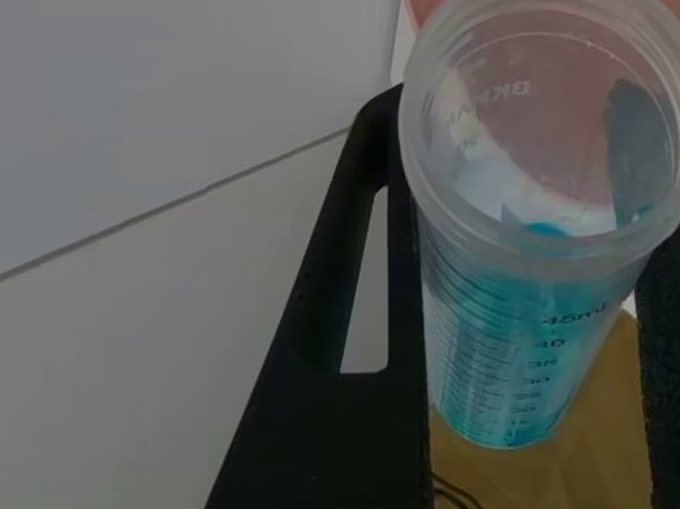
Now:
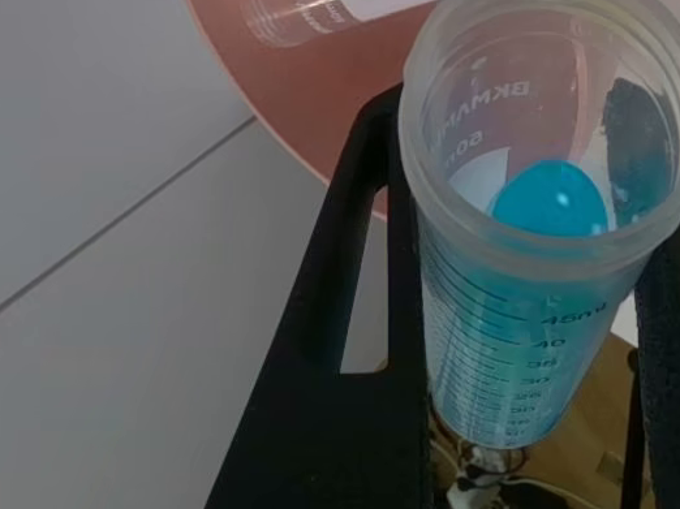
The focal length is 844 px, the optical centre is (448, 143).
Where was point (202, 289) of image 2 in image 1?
[290, 277]
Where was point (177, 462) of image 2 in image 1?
[217, 458]
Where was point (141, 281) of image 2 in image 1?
[241, 248]
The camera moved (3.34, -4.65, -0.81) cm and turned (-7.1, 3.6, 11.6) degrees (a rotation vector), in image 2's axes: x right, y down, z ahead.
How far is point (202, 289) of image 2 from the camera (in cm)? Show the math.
In image 1: (290, 277)
Lens distortion: small
With the camera's turn undone = (290, 277) rotated by (7.1, -3.6, -11.6) degrees = (257, 207)
Parallax in y = 207 − 289 = -82 px
Pixels from centre = 207 − 143 = 64 px
Depth = (focal length × move down − pixels from centre × move ahead) ÷ parallax = (844 × (-4.65) − 64 × (-0.81)) ÷ (-82) = (-3924.6 − (-51.84)) ÷ (-82) = -3872.76 ÷ (-82) = 47.2 cm
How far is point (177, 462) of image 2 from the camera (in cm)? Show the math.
In image 1: (217, 458)
Lens distortion: small
With the camera's turn undone = (217, 458) rotated by (7.1, -3.6, -11.6) degrees = (227, 392)
Parallax in y = 392 − 462 = -70 px
Pixels from centre = 392 − 143 = 249 px
Depth = (focal length × move down − pixels from centre × move ahead) ÷ parallax = (844 × (-4.65) − 249 × (-0.81)) ÷ (-70) = (-3924.6 − (-201.69)) ÷ (-70) = -3722.91 ÷ (-70) = 53.2 cm
